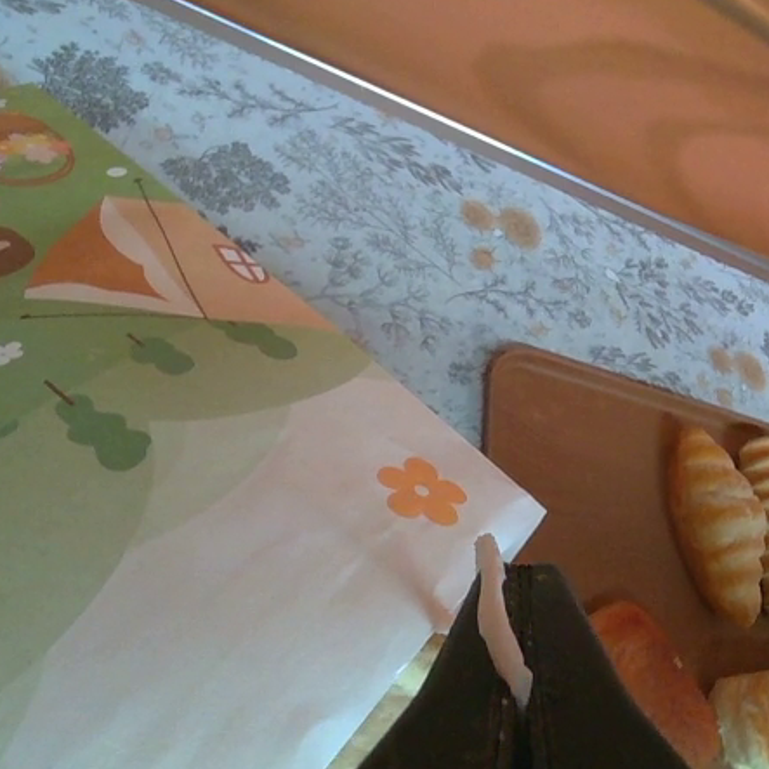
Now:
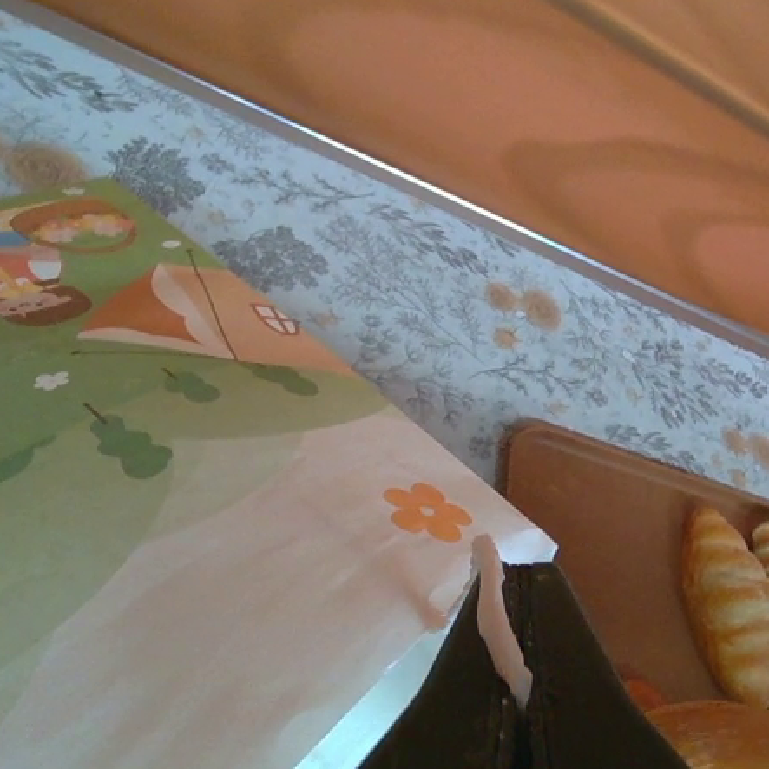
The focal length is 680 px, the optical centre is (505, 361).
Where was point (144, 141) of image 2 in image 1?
[76, 47]
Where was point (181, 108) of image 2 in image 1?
[115, 10]
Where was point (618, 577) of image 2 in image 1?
[605, 499]
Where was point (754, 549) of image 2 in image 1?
[741, 467]
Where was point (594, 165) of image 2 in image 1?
[573, 71]
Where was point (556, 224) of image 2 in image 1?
[533, 138]
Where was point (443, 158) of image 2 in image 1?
[410, 66]
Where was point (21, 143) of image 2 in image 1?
out of view
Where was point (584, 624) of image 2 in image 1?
on the gripper
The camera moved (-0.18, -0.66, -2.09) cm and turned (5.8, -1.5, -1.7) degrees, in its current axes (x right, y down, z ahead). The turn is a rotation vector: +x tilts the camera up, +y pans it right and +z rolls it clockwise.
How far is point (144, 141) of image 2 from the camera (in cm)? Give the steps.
Match in image 1: (76, 47)
Lens distortion: small
With the camera's turn undone = (76, 47) rotated by (-5.8, 1.5, 1.7) degrees = (125, 120)
Parallax in y = 120 - 141 = -21 px
Pixels from centre = 120 - 361 = -241 px
Depth = (focal length · move down - pixels from centre · move ahead) / parallax = (680 · (-0.66) - (-241) · (-2.09)) / (-21) = (-448.8 - 503.69) / (-21) = -952.49 / (-21) = 45.4 cm
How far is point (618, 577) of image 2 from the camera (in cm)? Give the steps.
Match in image 1: (605, 499)
Lens distortion: small
With the camera's turn undone = (605, 499) rotated by (-5.8, 1.5, 1.7) degrees = (621, 576)
Parallax in x = 621 - 618 = 3 px, too small to triangulate
Depth by eye ≈ 47.6 cm
